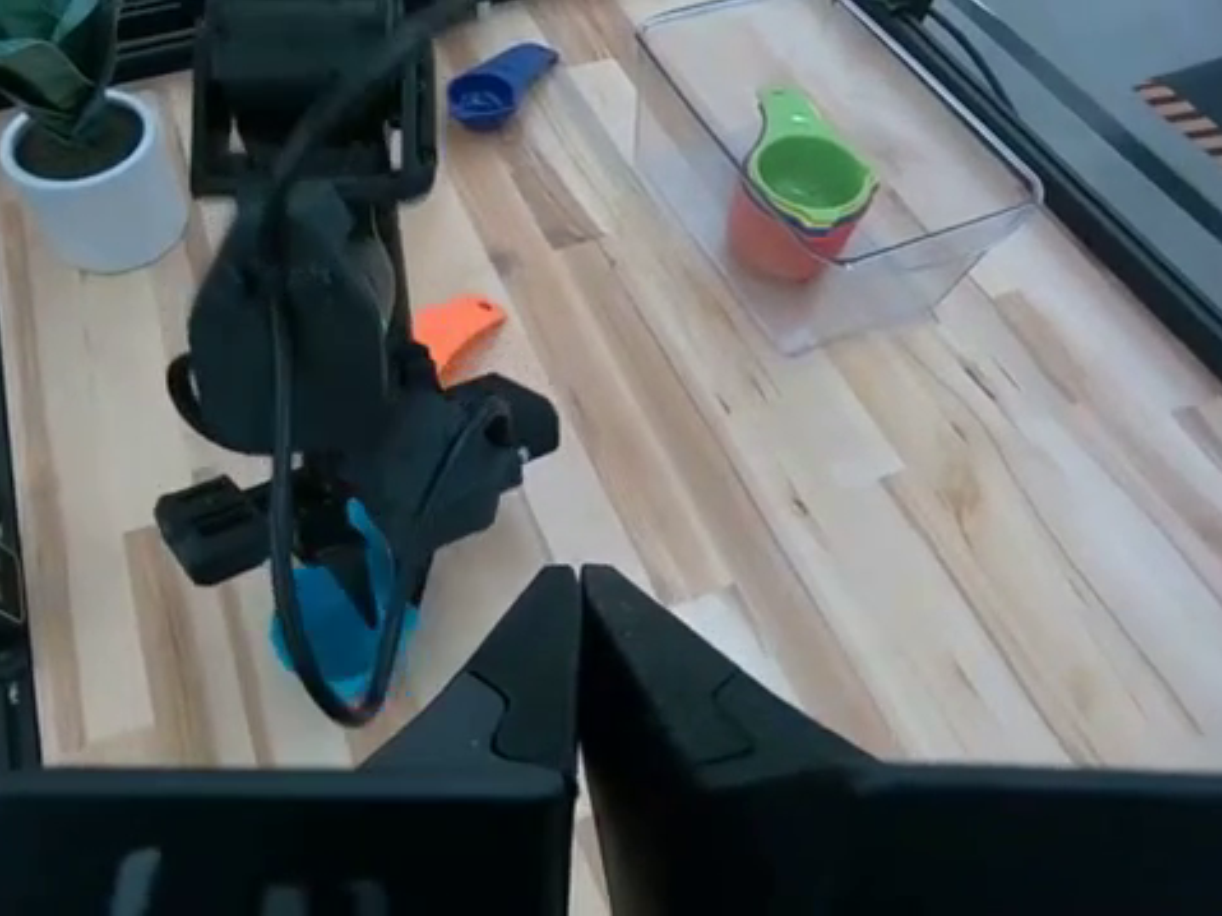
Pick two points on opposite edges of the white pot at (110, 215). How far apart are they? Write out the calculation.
Actual span ~ 9.3 cm
Edge pixels: (27, 211), (167, 156)
Span in pixels = sqrt((167 - 27)**2 + (211 - 156)**2) = 150 px
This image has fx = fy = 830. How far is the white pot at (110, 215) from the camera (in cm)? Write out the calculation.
Depth = focal length * actual span / span in pixels = 830 * 9.3 / 150 = 51.5 cm
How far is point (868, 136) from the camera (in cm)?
64.2
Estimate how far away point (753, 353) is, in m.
0.532
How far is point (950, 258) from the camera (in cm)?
46.8
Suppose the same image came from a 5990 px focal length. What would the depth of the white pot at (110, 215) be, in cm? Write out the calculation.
Depth = focal length * actual span / span in pixels = 5990 * 9.3 / 150 = 371.4 cm
